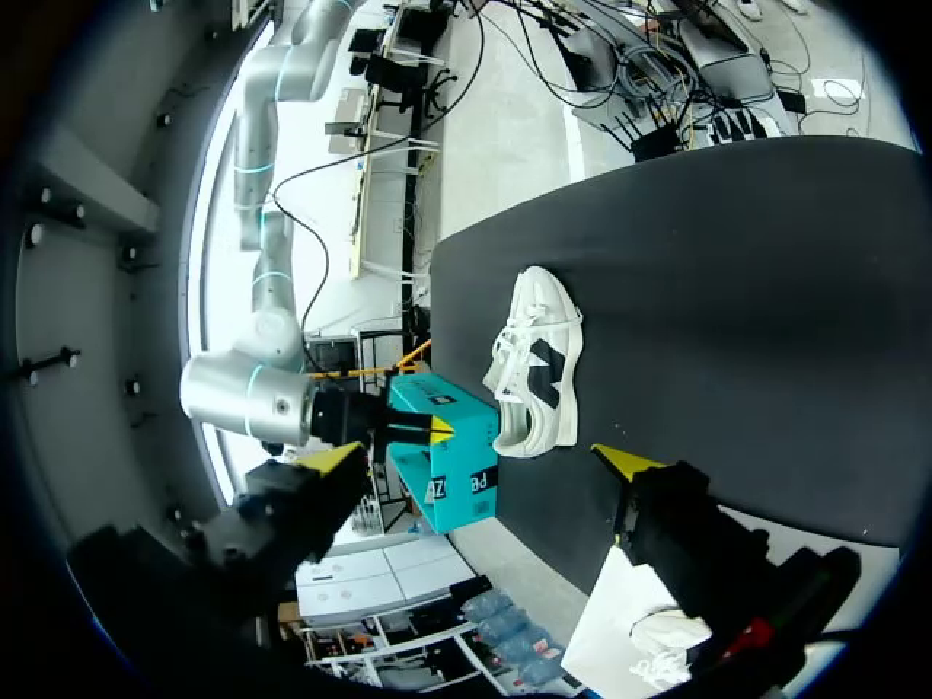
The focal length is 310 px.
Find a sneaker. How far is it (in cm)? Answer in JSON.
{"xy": [539, 345], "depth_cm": 42.1}
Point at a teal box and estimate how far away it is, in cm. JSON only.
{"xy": [452, 474], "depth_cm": 59.3}
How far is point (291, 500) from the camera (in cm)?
6.0
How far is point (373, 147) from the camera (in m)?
2.79
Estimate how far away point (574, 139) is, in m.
1.24
